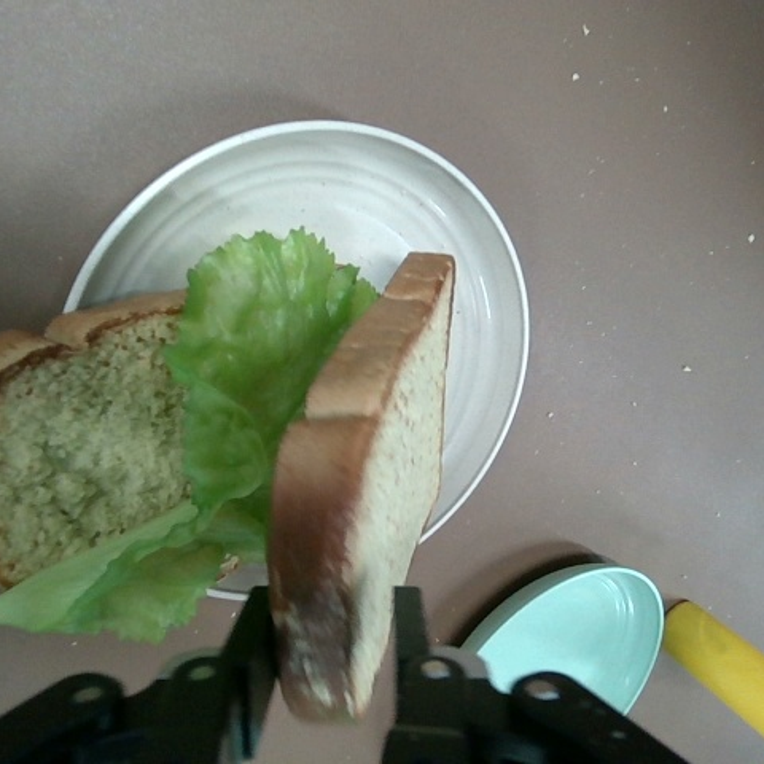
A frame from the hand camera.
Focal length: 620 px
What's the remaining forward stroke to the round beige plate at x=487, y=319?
5.3 in.
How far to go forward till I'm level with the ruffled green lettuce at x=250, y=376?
0.9 in.
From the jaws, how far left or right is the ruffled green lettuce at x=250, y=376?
1.0 in left.
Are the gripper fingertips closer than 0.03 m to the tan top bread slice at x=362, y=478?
Nope.
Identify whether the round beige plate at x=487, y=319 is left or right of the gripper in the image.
Right.
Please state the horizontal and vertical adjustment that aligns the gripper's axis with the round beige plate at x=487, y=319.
2.5 in right / 3.3 in up.
